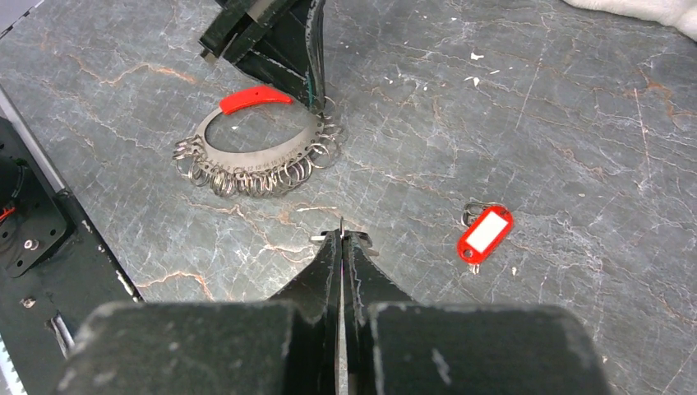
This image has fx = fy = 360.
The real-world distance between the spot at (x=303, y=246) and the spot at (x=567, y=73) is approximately 0.25 metres.
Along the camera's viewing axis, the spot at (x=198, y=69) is 0.37 metres out.
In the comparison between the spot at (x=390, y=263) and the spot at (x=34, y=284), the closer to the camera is the spot at (x=390, y=263).
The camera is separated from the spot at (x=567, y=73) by 0.28 metres.
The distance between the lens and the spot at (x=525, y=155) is 0.27 metres.
